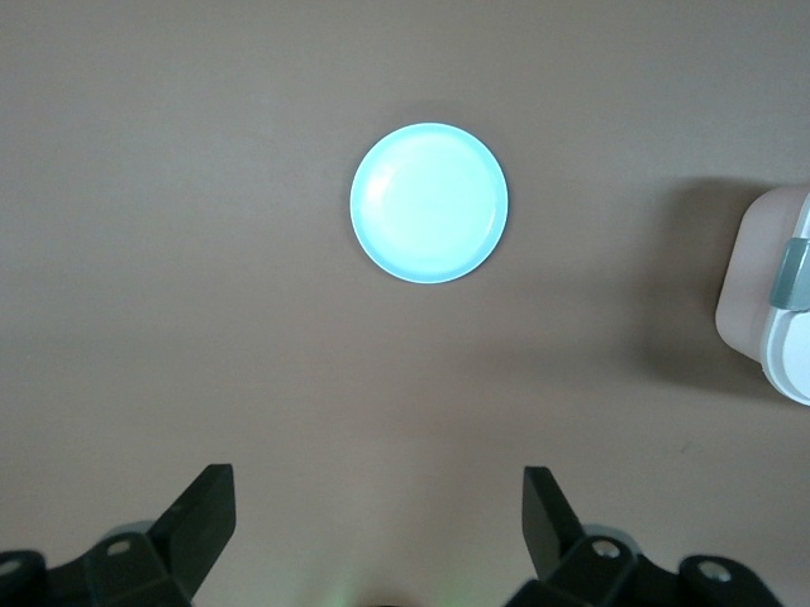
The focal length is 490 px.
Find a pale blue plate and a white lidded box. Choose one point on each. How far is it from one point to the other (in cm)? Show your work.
Pale blue plate: pixel (429, 202), depth ~ 58.3 cm
White lidded box: pixel (773, 291), depth ~ 45.0 cm
Gap across the image ~ 33.2 cm
Depth gap = 58.3 - 45.0 = 13.3 cm
Distance = sqrt(gap across the image**2 + depth gap**2) = sqrt(33.2**2 + 13.3**2) = 35.8 cm
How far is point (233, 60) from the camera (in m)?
0.57
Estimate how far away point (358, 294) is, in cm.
61.8
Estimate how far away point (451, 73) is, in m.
0.56
